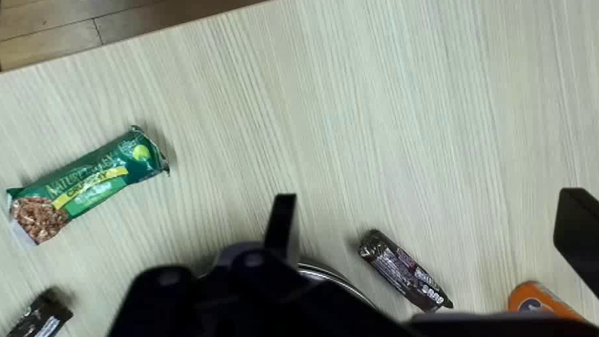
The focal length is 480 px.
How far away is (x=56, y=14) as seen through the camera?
121.3 cm

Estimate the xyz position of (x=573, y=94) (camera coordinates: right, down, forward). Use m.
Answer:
(0.305, -0.083, 0.511)

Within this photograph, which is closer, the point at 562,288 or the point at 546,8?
the point at 546,8

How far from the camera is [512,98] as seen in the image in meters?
0.499

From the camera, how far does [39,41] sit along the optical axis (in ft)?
4.019

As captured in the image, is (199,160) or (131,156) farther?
(199,160)

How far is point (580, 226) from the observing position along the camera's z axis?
0.136 m

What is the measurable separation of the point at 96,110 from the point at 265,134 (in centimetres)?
14.7

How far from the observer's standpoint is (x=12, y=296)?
1.517 feet

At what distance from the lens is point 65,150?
43.4 cm

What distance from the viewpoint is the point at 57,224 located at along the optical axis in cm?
43.1

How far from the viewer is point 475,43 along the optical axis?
47.3 centimetres

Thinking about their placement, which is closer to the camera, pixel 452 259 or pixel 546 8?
pixel 546 8

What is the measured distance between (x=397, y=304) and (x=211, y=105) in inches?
12.03

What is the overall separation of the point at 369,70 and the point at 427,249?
21.5cm

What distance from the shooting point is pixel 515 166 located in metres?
0.524

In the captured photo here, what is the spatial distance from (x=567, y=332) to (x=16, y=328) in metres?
0.486

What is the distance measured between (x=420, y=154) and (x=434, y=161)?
2.0cm

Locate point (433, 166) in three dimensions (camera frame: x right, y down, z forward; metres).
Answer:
(0.144, -0.002, 0.505)

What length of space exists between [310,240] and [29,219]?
0.253 m

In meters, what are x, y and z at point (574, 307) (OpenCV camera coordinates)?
(0.358, 0.181, 0.604)

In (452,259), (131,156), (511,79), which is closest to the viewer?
(131,156)

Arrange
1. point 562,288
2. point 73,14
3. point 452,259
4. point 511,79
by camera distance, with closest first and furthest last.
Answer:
point 511,79 → point 452,259 → point 562,288 → point 73,14
